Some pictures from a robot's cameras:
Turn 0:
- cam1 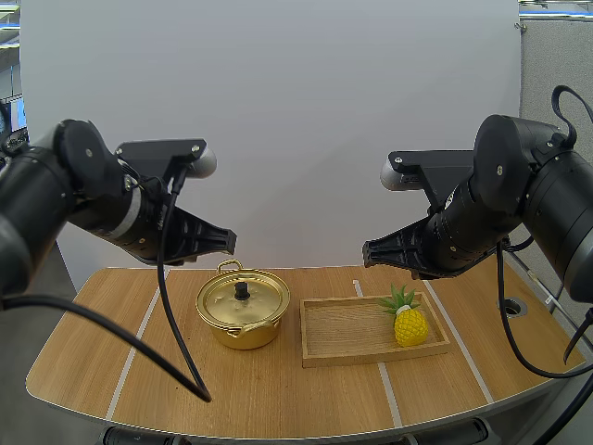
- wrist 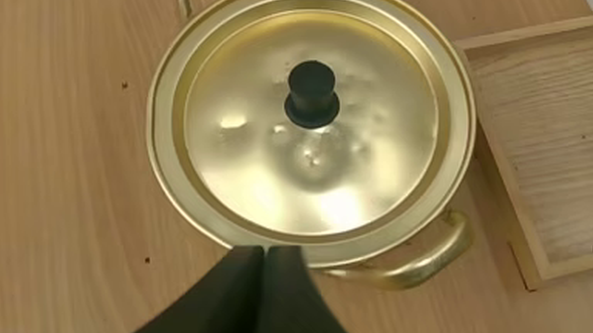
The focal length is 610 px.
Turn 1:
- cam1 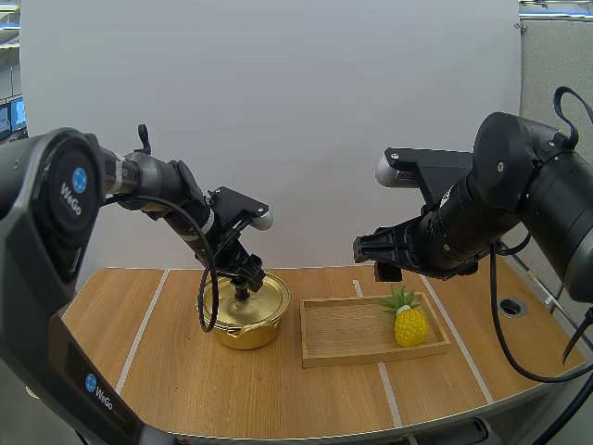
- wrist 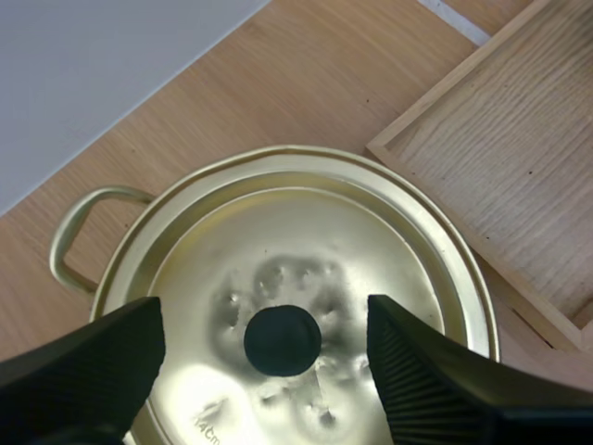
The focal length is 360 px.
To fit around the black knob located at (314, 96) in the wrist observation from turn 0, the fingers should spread 2 centimetres.
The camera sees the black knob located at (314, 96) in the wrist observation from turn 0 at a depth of 29 centimetres.
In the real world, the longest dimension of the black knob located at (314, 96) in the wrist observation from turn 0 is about 3 centimetres.
